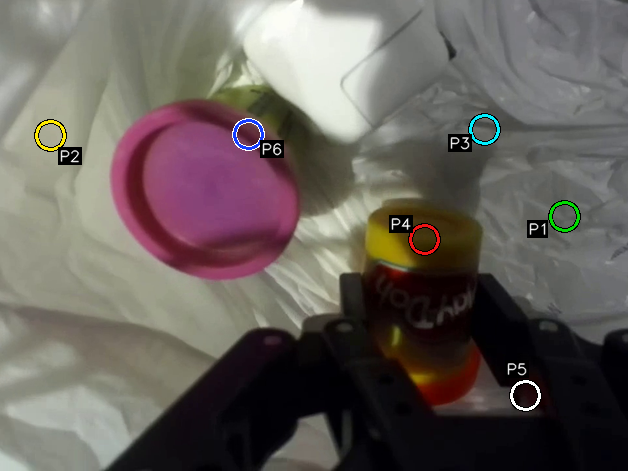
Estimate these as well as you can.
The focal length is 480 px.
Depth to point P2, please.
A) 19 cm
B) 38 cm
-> A)
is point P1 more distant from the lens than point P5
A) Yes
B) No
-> A)
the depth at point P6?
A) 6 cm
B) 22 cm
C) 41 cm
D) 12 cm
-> D)
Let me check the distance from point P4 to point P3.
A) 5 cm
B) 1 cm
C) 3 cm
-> A)
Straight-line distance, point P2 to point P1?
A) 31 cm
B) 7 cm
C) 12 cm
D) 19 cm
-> D)
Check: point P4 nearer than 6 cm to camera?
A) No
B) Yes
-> A)
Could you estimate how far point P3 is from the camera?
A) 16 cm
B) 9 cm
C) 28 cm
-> A)
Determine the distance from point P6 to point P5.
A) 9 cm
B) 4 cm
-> A)
